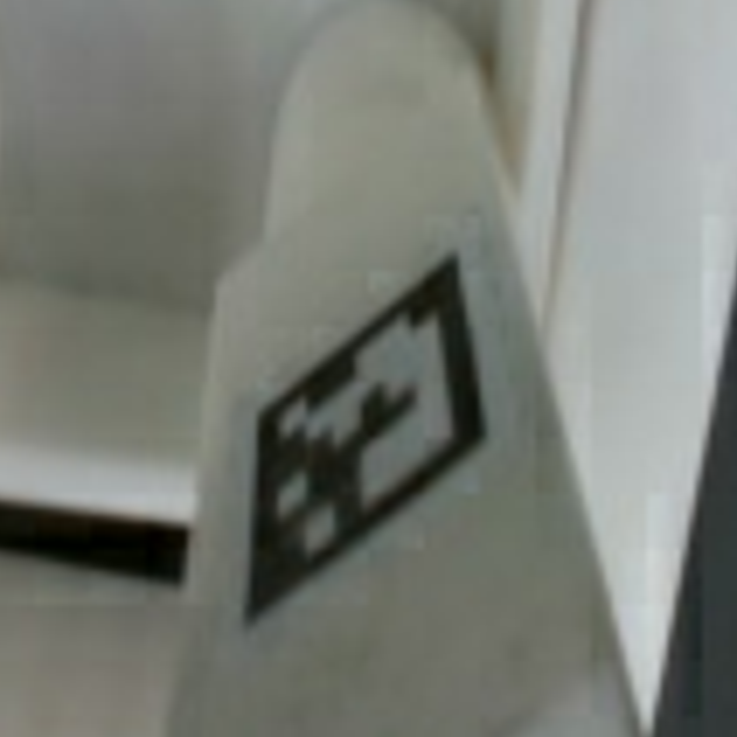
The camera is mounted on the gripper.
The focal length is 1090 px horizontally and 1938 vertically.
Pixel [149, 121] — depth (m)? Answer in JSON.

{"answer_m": 0.148}

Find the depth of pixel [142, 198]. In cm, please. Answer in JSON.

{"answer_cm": 15.1}

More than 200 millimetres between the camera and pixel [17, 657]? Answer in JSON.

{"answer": false}

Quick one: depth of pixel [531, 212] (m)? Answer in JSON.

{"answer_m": 0.126}

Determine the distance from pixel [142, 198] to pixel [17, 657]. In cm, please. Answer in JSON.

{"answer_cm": 4.1}

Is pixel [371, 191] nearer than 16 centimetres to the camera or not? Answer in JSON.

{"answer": true}

